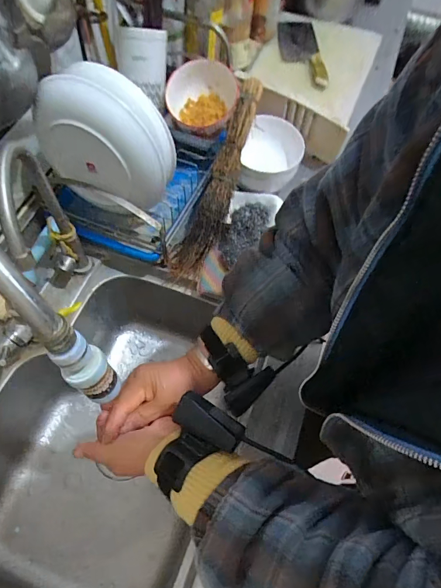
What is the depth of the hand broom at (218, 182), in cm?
64.2
